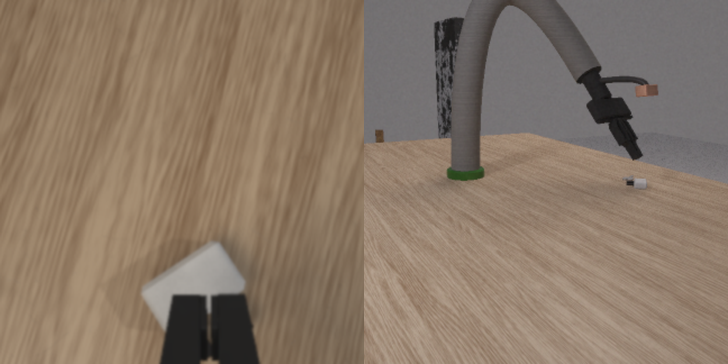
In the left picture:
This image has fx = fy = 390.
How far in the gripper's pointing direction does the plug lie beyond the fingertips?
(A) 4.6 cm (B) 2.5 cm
(A) 4.6 cm
